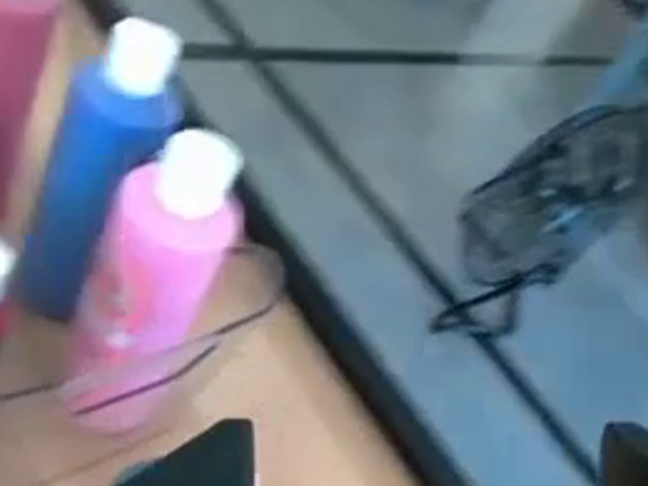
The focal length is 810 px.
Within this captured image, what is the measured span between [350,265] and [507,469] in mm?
612

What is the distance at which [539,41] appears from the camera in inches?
145.72

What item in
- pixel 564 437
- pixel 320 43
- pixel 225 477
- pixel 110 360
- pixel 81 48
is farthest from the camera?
pixel 320 43

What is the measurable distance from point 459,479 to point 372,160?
76.66 inches

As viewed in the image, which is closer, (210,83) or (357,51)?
(210,83)

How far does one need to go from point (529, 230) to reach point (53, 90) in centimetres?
157.0

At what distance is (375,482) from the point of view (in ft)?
1.496

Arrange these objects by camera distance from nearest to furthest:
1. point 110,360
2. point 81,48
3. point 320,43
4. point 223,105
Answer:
point 110,360, point 81,48, point 223,105, point 320,43

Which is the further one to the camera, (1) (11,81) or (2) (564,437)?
(2) (564,437)

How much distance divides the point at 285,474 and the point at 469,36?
316.9 centimetres

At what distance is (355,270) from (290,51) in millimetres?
938

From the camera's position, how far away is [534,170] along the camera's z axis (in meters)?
2.069

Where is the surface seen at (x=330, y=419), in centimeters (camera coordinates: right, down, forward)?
(0.4, 10.5, 47.5)

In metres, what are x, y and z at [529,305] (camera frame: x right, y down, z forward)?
(0.566, 0.173, 2.205)

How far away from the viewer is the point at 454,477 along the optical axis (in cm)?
46.3

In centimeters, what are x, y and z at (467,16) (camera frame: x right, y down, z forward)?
(61.2, -95.6, 352.5)

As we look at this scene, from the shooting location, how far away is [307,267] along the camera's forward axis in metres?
0.533

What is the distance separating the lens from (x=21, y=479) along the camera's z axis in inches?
14.51

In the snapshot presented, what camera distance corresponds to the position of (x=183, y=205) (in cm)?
31.9

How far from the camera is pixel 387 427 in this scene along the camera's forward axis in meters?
0.480

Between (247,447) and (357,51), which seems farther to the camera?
(357,51)

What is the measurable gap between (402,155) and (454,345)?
730mm

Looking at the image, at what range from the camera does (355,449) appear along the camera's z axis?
1.529ft
